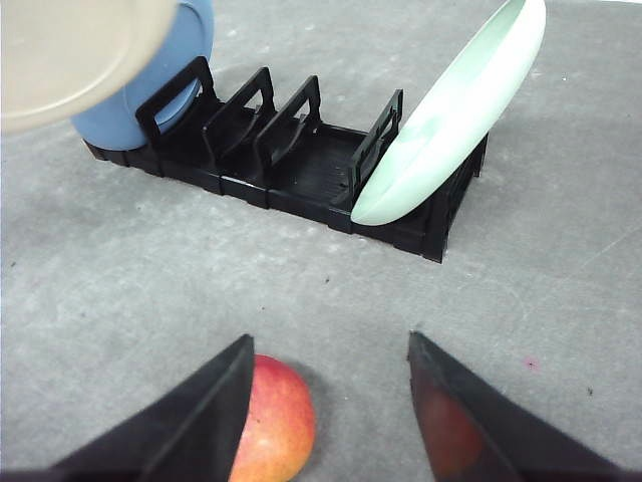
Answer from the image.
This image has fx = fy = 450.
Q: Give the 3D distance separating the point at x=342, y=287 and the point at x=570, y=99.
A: 12.5 inches
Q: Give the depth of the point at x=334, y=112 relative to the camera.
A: 19.9 inches
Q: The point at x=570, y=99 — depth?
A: 18.4 inches
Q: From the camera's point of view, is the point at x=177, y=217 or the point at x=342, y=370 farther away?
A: the point at x=177, y=217
